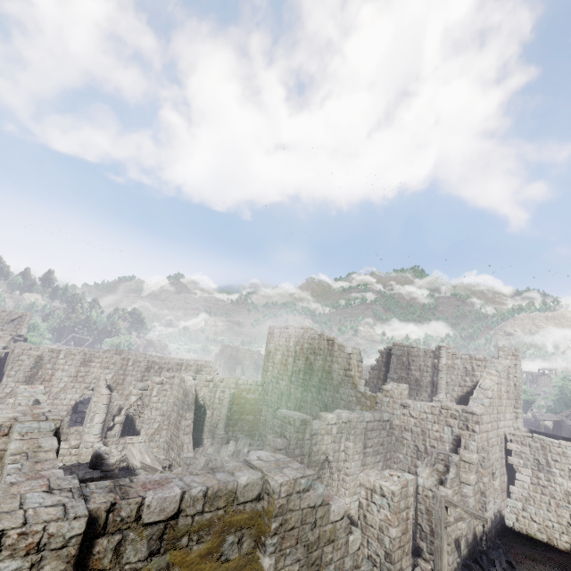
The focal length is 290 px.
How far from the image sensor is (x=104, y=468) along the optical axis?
611 inches

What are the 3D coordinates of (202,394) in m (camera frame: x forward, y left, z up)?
(25.39, 7.42, -9.72)

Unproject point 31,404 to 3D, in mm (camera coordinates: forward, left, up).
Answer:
(8836, 7856, -3686)

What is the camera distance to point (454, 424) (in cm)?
1716

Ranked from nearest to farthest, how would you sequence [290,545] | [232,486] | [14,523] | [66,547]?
[14,523], [66,547], [232,486], [290,545]

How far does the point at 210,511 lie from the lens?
5.38m

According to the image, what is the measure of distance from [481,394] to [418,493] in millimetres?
8876

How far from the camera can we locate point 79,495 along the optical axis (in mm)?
4352

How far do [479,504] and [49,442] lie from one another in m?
19.6

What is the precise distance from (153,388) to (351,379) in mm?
15889

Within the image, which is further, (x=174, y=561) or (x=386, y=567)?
(x=386, y=567)

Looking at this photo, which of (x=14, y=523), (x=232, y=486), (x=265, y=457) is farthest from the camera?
(x=265, y=457)

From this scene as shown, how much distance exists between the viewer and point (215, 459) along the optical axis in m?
19.7

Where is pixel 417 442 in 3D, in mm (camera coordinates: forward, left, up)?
(18391, -8477, -10144)

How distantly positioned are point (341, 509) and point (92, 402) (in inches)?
775

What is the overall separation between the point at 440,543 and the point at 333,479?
22.6ft

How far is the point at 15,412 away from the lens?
7773 mm

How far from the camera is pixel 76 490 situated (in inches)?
176

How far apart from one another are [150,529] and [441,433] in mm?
18176

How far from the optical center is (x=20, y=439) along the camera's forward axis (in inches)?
236

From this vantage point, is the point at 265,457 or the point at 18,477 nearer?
the point at 18,477

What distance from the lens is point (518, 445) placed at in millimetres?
18828

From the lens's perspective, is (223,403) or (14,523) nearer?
(14,523)
